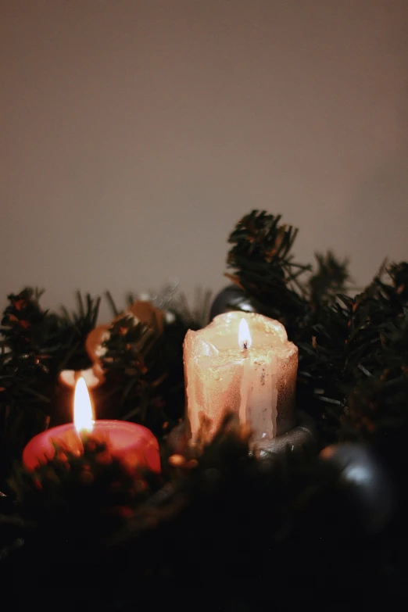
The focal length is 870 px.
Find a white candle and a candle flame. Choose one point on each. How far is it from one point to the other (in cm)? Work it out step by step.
White candle: pixel (240, 374), depth ≈ 41.4 cm
Candle flame: pixel (82, 407), depth ≈ 43.9 cm
Gap in the image plane ≈ 8.0 cm
Depth gap = 43.9 - 41.4 = 2.5 cm
Total distance = √(gap in the image plane² + depth gap²) = √(8.0² + 2.5²) = 8.4 cm
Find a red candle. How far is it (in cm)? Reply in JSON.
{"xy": [104, 431], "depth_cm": 43.3}
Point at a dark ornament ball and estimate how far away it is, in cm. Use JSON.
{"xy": [363, 484], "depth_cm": 33.9}
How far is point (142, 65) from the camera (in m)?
0.62
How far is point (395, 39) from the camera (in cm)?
60.2
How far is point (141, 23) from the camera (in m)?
0.61
